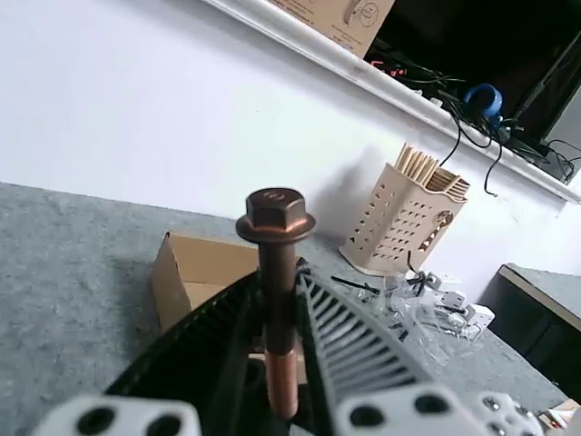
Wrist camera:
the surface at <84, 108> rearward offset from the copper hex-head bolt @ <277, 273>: 0.296 m
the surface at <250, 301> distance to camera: 0.113 m
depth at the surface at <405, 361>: 0.085 m
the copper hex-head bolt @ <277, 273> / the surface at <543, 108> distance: 1.196 m
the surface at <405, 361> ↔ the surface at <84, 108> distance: 0.419 m
